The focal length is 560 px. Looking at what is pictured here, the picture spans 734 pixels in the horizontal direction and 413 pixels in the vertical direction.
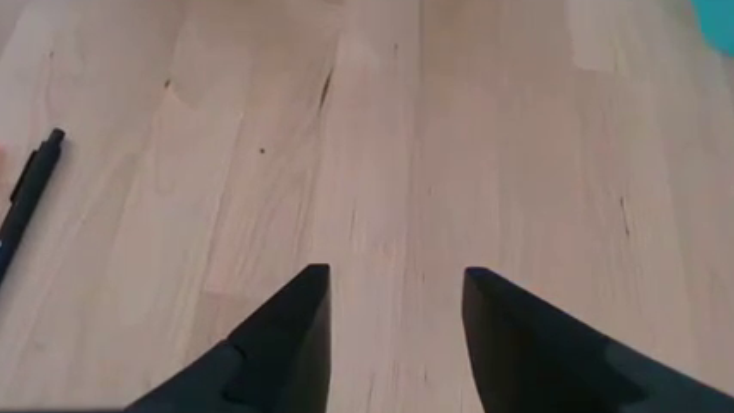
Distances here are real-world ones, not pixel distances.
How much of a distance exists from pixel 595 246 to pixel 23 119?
1.009ft

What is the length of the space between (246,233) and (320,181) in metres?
0.047

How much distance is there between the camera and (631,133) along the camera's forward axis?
1.053 feet

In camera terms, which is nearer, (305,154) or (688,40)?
(305,154)

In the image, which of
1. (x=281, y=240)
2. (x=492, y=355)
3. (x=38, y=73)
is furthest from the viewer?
(x=38, y=73)

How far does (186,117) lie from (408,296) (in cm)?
15.2

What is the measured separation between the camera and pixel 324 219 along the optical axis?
28.1 centimetres

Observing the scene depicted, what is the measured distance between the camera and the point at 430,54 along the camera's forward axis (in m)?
0.333

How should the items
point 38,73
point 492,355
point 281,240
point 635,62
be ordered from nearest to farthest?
point 492,355, point 281,240, point 38,73, point 635,62

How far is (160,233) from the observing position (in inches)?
10.60

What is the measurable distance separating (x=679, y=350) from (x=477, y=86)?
0.558 ft

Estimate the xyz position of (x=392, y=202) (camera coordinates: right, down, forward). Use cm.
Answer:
(1.3, -0.2, 28.9)

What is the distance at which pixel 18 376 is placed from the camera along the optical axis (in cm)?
23.5

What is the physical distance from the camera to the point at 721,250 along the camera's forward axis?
11.57 inches

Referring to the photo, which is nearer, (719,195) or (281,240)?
(281,240)

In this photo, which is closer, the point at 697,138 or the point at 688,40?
the point at 697,138

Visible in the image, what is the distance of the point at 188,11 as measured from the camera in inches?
13.07

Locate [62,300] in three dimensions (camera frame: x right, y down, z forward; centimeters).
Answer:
(-14.0, 4.3, 25.1)

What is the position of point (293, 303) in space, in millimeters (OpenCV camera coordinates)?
(-12, 15, 87)

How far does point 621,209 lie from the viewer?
299mm

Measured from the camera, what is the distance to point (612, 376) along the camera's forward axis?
0.067 m

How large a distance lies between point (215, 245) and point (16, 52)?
171 millimetres

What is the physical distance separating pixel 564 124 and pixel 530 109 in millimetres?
21
